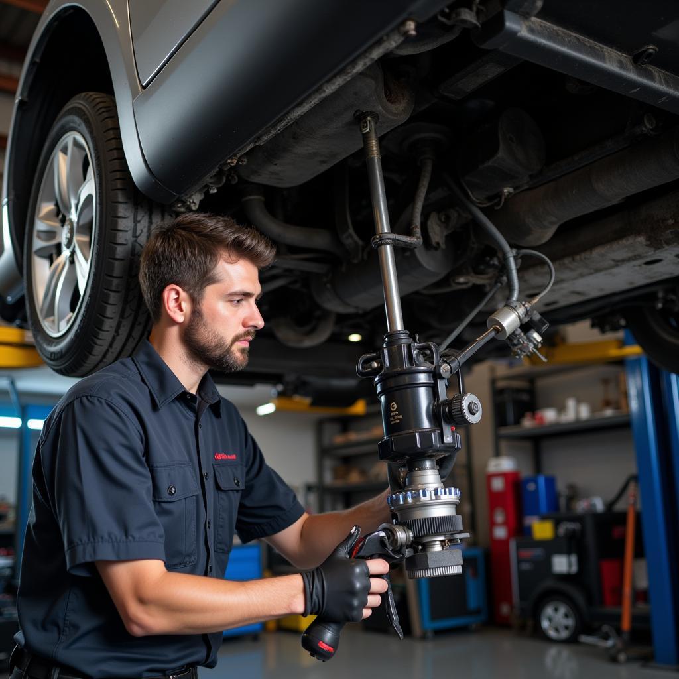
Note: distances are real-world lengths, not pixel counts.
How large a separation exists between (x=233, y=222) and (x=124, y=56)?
397 millimetres

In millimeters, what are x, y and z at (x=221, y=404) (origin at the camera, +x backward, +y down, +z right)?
(-1697, 154, -280)

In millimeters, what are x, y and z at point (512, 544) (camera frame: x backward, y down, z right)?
(-6934, 1994, 1678)

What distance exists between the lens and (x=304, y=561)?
180cm

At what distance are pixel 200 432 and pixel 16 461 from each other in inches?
353

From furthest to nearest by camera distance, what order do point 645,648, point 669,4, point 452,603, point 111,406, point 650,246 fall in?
point 452,603 → point 645,648 → point 650,246 → point 111,406 → point 669,4

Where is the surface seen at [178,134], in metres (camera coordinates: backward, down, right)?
(-1.31, -0.38, -0.30)

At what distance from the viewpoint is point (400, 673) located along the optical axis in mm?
5316

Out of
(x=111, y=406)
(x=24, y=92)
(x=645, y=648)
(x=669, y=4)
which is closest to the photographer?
(x=669, y=4)

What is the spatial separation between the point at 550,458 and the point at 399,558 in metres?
7.25

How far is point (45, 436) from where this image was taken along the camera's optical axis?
1.35m

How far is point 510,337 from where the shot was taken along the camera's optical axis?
1.50 metres

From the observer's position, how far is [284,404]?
7887 millimetres

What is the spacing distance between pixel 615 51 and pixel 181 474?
1070mm

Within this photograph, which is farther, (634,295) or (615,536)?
(615,536)

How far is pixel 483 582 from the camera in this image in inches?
299

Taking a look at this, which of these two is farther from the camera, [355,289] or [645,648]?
[645,648]

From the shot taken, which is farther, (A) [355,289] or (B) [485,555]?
(B) [485,555]

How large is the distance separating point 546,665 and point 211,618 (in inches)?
195

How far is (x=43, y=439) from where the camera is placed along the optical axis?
1.34 m

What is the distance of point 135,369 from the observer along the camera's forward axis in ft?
4.82

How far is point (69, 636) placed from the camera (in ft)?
4.16

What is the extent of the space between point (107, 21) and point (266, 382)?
64.7 inches
